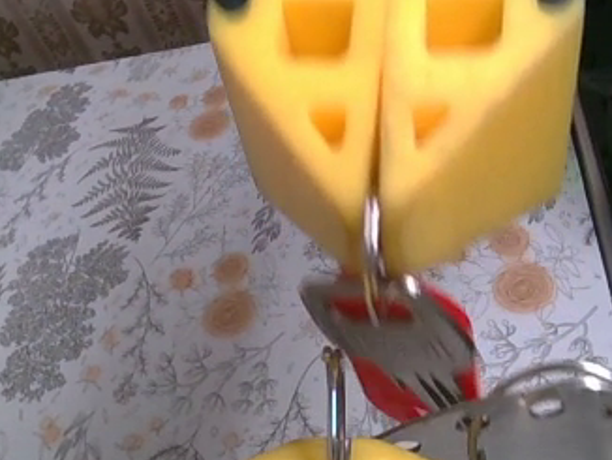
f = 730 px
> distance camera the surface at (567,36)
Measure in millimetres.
89 mm.
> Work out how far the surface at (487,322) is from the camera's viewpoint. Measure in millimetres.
Around 465 mm.
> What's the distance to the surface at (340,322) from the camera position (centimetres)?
10.4 cm, roughly.
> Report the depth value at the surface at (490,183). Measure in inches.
I'd say 3.8 in.
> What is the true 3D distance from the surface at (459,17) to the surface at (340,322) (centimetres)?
Around 4.5 cm, point to point.
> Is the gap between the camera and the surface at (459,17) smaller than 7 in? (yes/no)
Yes.
